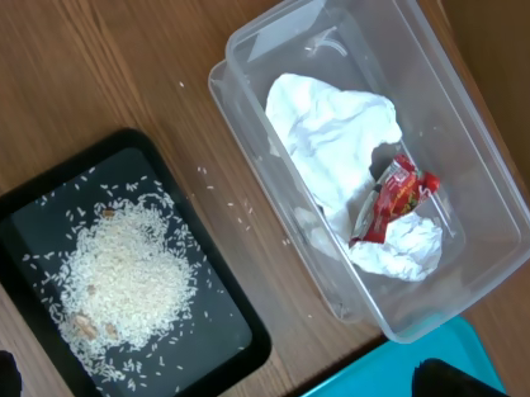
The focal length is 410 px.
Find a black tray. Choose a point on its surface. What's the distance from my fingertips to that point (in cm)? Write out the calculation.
Where the fingertips would meet: at (215, 376), depth ≈ 9.5 cm
Black tray: at (20, 223), depth ≈ 40.8 cm
Forward = object depth - fingertip depth = 40.8 - 9.5 = 31.3 cm
Right of the fingertips ≈ -19.7 cm
Down from the fingertips ≈ -4.0 cm
Straight-line distance = √(forward² + right² + down²) = √(31.3² + (-19.7)² + (-4.0)²) = 37.2 cm
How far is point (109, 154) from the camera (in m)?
0.423
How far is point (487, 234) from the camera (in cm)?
43.6
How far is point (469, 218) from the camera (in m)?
0.453
